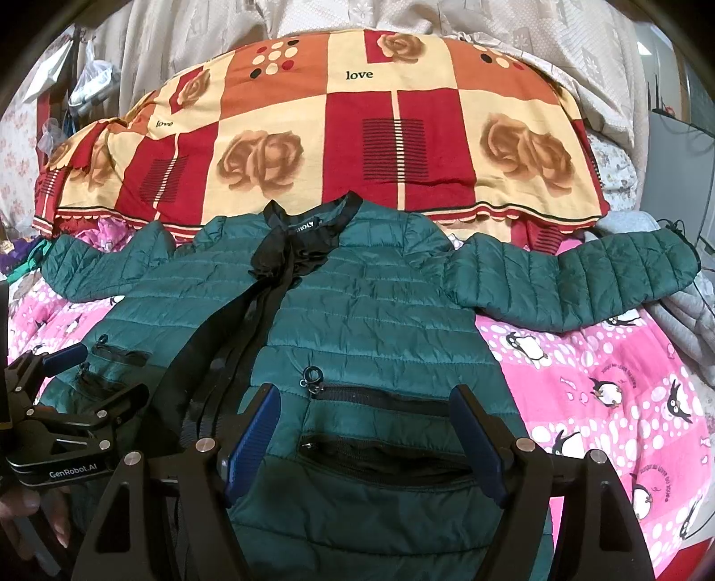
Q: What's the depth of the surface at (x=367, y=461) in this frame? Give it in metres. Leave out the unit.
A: 0.15
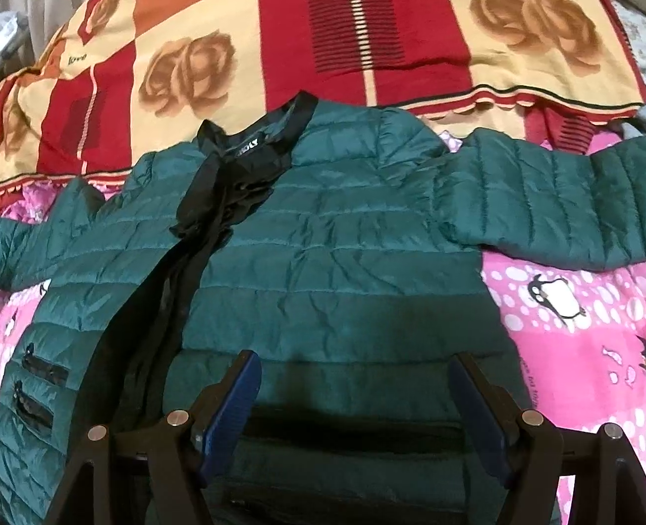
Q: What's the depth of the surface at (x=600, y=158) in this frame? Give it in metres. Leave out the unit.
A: 0.22
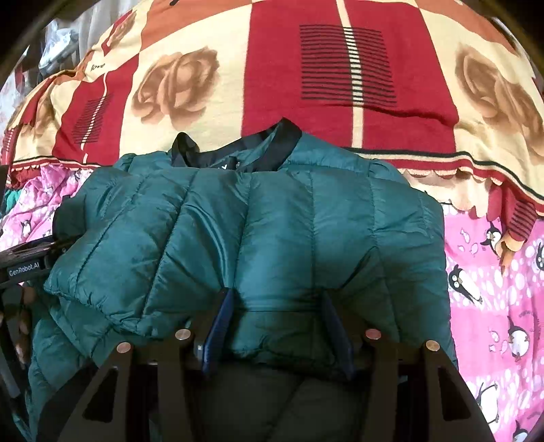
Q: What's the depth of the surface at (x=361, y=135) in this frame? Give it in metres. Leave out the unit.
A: 0.20
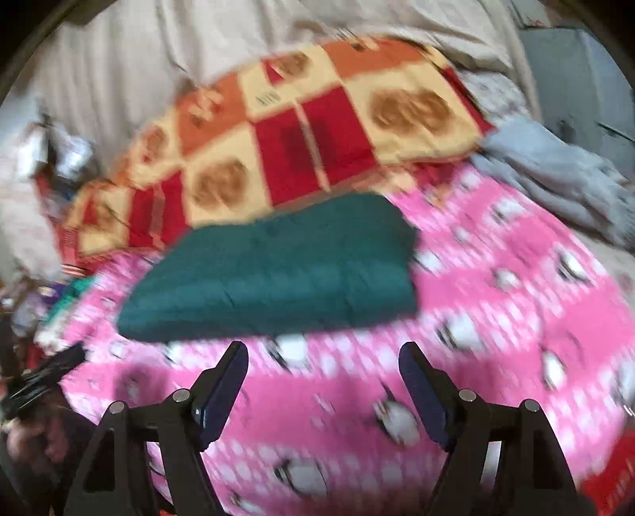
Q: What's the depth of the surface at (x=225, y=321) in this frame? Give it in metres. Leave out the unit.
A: 0.25
